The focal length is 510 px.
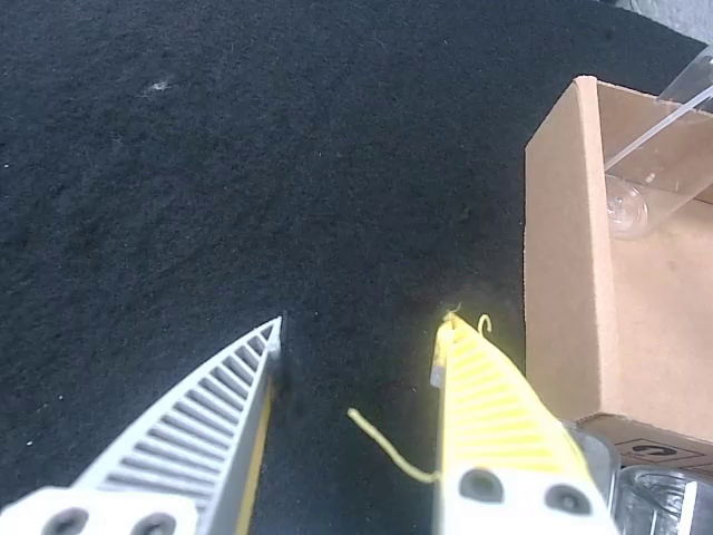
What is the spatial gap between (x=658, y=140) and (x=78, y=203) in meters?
0.271

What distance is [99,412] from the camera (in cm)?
17.9

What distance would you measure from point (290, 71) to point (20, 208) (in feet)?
0.504

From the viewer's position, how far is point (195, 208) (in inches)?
9.02

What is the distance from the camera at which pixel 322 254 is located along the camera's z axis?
22.8 centimetres

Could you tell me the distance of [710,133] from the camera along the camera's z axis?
0.232 meters

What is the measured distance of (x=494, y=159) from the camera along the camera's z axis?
0.274m

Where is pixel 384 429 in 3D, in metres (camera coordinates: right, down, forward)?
(0.015, 0.064, 0.193)

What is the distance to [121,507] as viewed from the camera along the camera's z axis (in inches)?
2.89

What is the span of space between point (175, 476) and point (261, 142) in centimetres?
19.6

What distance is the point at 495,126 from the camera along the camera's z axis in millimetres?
288

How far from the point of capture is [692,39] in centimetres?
36.5

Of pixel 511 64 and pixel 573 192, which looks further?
pixel 511 64

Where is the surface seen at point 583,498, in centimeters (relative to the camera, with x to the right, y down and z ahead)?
(3.5, 3.5, 7.4)

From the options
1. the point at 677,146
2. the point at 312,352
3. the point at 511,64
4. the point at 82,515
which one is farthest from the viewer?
the point at 511,64

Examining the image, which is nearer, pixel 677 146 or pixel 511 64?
pixel 677 146

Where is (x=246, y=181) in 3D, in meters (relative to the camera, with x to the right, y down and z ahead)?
(-0.047, -0.038, 0.242)

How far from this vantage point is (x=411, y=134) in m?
0.276

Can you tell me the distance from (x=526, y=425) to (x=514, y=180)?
0.199 metres

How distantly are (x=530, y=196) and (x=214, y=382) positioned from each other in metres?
0.198

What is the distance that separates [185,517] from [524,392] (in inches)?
2.55

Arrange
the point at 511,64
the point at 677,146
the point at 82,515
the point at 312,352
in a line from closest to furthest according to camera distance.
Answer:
1. the point at 82,515
2. the point at 312,352
3. the point at 677,146
4. the point at 511,64
